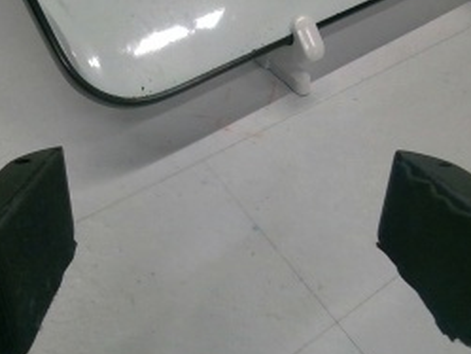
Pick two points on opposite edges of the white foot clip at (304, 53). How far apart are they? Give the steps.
Real size ≈ 3.0 cm
Edges: (281, 78), (320, 37)
Size in pixels = √((320 − 281)² + (78 − 37)²) = 57 px
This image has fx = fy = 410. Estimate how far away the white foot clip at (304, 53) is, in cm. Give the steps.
Distance = focal length × real size / size in pixels = 410 × 3.0 / 57 = 21.6 cm
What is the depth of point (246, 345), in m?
0.148
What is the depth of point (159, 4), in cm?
17.0
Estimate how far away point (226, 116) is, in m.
0.208
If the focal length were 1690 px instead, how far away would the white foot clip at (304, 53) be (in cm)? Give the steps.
Distance = focal length × real size / size in pixels = 1690 × 3.0 / 57 = 88.9 cm
